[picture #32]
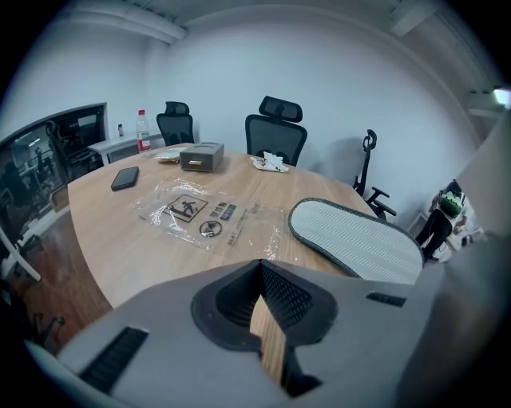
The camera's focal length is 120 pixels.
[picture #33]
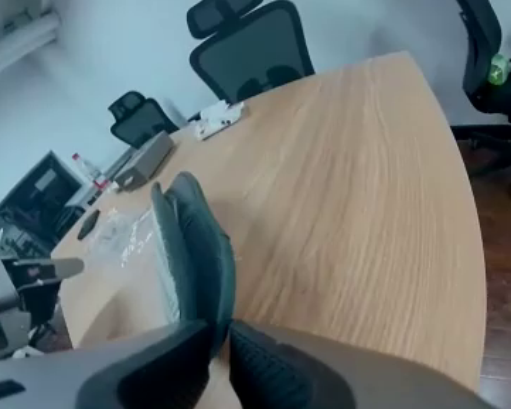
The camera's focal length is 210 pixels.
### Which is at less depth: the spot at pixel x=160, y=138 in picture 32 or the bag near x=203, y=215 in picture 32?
the bag near x=203, y=215 in picture 32

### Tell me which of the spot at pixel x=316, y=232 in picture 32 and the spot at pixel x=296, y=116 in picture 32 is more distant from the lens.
the spot at pixel x=296, y=116 in picture 32

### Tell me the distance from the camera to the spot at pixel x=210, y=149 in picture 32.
16.4 in

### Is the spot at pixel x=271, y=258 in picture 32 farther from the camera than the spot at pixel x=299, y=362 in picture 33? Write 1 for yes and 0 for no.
1

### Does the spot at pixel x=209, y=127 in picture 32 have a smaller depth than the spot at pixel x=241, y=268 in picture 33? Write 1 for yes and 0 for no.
0

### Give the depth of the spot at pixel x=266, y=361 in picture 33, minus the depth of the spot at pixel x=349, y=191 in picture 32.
-18.5 in

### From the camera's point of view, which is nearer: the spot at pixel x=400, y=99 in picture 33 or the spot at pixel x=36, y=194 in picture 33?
the spot at pixel x=400, y=99 in picture 33

